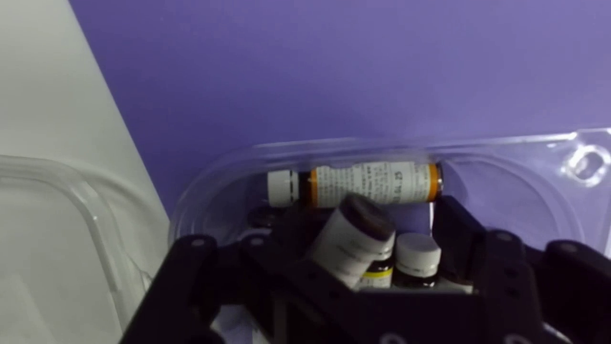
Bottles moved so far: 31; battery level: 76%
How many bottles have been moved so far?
31 bottles
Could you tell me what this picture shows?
A dark gripper is reaching into a clear plastic container holding several small labelled bottles, on a purple and white surface with another clear container at the left.
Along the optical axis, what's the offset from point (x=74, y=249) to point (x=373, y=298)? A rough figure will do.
-0.10 m
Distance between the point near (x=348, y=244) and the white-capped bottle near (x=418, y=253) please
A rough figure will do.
0.05 m
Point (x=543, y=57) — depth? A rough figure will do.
0.16 m
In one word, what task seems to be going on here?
Picking
